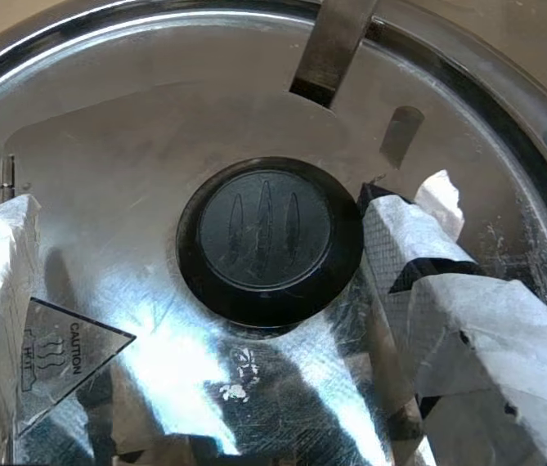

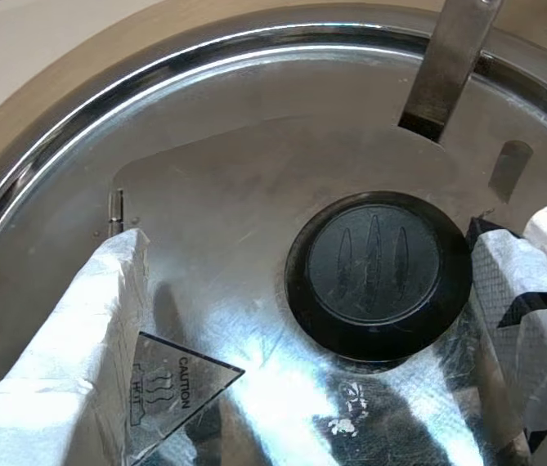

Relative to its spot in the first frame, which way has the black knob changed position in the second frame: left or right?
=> right
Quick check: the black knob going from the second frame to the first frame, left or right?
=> left
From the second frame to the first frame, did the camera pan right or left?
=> right
